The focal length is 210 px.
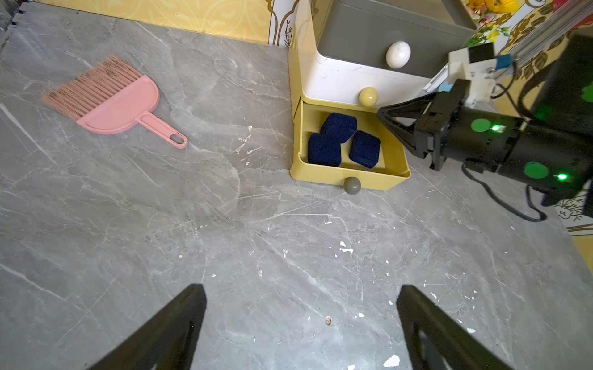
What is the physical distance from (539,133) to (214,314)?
15.44 inches

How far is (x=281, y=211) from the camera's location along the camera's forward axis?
33.4 cm

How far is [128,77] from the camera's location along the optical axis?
0.352 metres

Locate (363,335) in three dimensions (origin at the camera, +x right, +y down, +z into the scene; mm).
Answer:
(93, 207, 293)

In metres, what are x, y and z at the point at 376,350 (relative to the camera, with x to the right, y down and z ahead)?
(0.110, 0.225, 0.290)

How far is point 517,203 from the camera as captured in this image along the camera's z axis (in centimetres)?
48.9

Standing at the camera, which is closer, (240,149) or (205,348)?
(205,348)

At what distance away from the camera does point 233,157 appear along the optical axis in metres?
0.351

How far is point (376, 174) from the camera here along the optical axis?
34.8cm

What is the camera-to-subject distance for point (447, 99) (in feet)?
0.757

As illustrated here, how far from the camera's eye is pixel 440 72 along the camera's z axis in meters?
0.314

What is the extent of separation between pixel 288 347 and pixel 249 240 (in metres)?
0.138

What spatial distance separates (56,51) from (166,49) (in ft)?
0.532

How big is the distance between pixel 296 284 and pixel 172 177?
0.776 ft

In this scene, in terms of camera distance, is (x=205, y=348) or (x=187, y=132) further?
(x=187, y=132)

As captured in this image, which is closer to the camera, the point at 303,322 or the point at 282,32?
the point at 303,322

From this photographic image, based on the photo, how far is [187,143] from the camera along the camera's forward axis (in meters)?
0.334

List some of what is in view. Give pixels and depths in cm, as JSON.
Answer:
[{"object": "drawer", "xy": [352, 174], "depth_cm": 34.4}]
